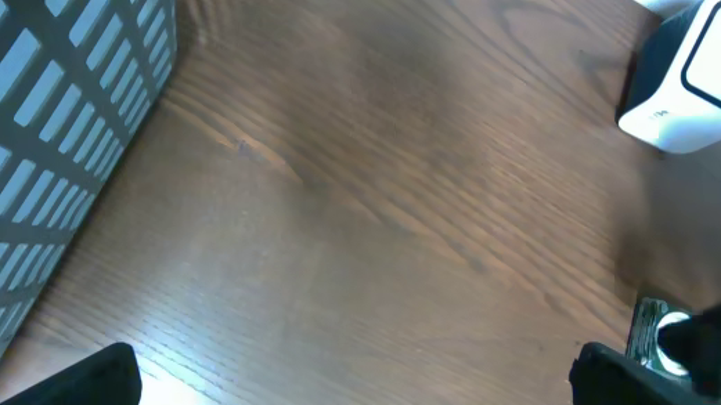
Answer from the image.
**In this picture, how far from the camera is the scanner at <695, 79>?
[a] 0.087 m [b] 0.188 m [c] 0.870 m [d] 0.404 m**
d

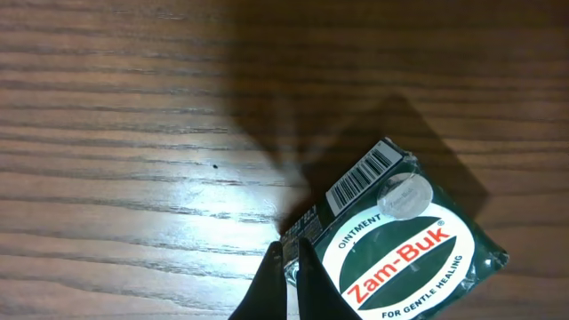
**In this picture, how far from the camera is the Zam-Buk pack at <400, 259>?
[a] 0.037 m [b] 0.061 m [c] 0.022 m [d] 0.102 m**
d

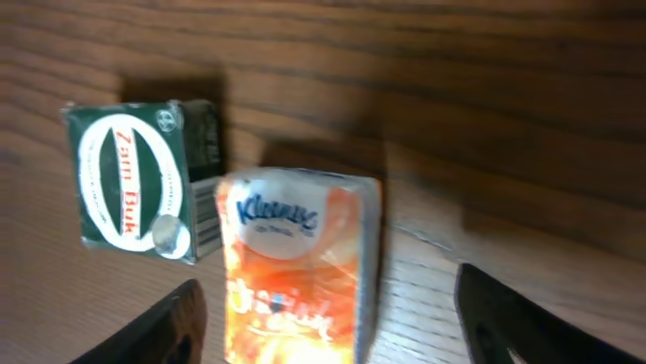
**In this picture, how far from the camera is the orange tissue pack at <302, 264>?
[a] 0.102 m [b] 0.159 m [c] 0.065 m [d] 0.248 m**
a

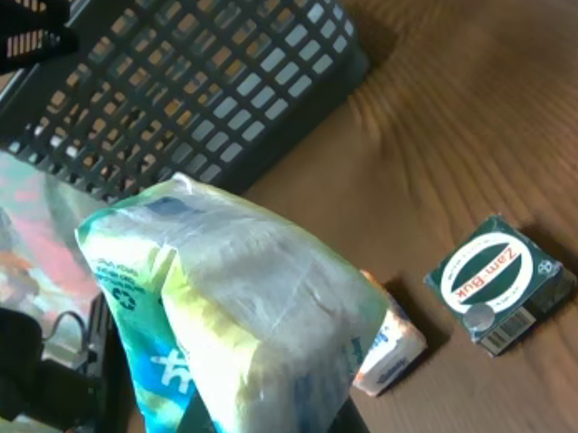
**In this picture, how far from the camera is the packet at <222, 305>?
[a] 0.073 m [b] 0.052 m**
a

